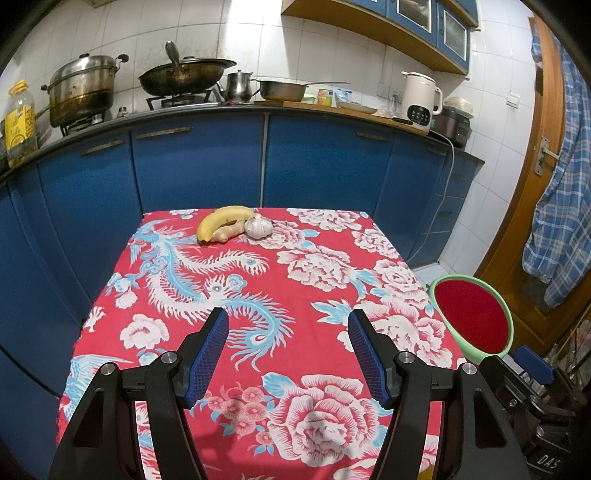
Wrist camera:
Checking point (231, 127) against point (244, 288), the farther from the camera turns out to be point (231, 127).
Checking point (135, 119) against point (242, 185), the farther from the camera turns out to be point (242, 185).
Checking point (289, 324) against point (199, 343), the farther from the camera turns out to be point (289, 324).
